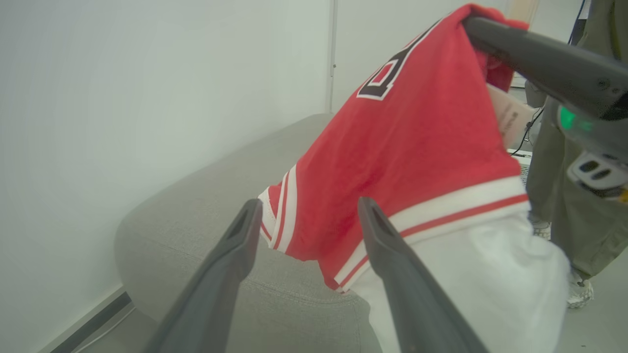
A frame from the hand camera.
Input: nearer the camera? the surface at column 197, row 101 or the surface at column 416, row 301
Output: The surface at column 416, row 301
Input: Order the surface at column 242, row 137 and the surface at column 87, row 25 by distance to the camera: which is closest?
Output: The surface at column 87, row 25
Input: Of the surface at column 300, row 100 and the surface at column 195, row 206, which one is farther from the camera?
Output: The surface at column 300, row 100
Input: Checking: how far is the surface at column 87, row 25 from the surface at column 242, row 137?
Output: Approx. 22.1 inches
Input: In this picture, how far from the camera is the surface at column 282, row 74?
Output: Approx. 43.1 inches
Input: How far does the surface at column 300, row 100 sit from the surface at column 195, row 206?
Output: Approx. 37.9 inches
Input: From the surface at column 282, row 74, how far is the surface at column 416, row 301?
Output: Approx. 46.5 inches
